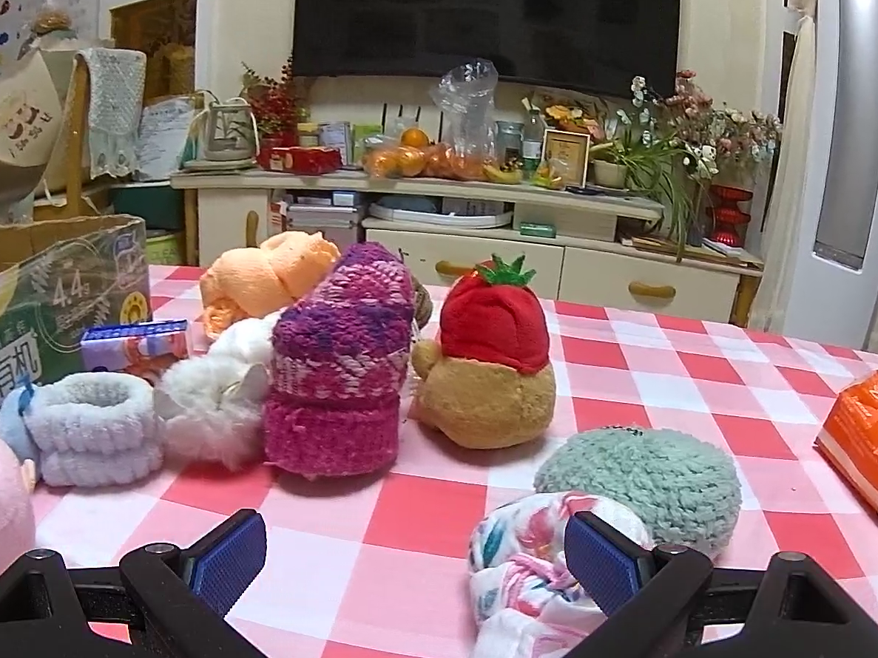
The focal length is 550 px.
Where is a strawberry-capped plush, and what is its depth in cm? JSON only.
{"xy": [492, 319], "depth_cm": 27.2}
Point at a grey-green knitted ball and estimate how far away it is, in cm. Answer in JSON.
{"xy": [672, 479], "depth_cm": 20.9}
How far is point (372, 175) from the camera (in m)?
1.310
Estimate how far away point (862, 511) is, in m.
0.241
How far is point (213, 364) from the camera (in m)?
0.258
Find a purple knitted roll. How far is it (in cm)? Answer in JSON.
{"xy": [339, 346], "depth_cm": 23.4}
